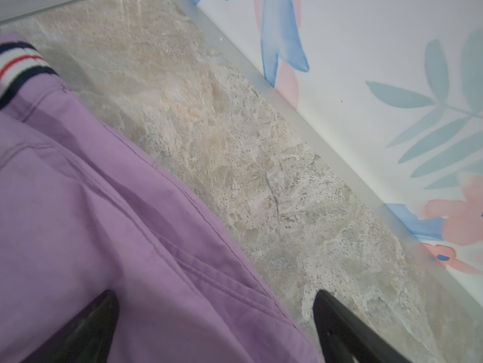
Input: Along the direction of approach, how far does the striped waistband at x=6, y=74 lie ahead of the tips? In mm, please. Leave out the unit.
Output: 55
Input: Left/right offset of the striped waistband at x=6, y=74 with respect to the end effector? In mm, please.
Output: 107 to the left
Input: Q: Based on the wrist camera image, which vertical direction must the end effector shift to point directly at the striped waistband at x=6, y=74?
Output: up
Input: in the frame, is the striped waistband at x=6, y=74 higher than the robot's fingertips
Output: yes
